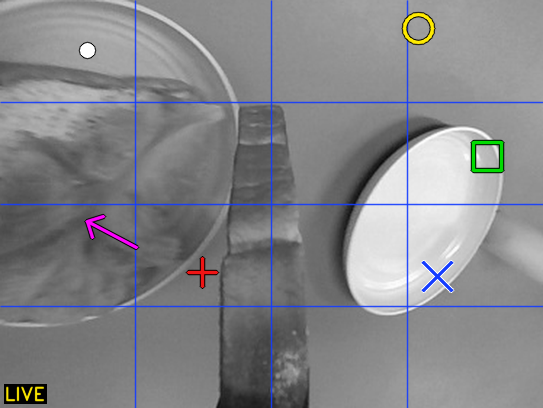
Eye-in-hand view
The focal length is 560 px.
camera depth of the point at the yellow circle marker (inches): 17
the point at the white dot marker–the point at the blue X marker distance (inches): 17
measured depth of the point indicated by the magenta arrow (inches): 13
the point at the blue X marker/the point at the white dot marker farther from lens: point at the blue X marker
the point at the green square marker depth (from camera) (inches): 21
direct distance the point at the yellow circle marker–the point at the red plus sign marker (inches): 10
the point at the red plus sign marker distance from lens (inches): 17
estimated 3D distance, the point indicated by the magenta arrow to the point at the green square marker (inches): 15
